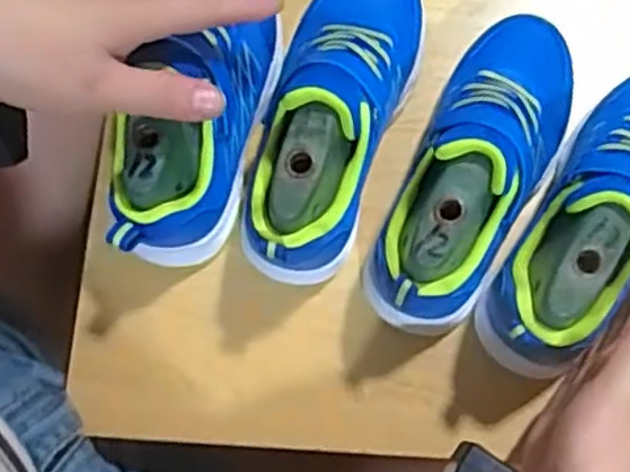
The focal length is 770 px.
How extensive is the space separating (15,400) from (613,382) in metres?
0.307

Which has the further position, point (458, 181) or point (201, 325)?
point (201, 325)

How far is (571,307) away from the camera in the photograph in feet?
1.233

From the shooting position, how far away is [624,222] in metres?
0.380

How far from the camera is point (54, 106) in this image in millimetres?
363

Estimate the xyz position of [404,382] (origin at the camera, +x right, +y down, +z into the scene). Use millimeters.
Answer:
(53, 87, 455)

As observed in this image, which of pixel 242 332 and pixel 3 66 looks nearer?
pixel 3 66

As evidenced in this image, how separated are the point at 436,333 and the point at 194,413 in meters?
0.150

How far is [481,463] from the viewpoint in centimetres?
35.9

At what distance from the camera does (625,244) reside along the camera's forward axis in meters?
0.380

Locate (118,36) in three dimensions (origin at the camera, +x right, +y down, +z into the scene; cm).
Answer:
(-8.9, -9.1, 36.0)

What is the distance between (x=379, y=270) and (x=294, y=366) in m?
0.087

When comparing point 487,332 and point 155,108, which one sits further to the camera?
point 487,332

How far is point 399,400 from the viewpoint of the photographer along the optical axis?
1.485ft

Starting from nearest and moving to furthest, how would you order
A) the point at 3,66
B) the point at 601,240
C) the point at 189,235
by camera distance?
the point at 3,66, the point at 601,240, the point at 189,235

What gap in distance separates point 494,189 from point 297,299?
14.1 centimetres

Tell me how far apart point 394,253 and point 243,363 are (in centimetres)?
11.9

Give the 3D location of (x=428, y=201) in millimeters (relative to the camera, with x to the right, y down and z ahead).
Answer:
(58, -18, 393)

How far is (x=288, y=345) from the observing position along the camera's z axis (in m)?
0.464

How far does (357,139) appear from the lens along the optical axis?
421mm

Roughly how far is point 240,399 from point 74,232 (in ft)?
0.499

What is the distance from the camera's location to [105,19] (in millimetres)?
358

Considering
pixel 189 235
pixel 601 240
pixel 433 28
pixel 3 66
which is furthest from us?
pixel 433 28
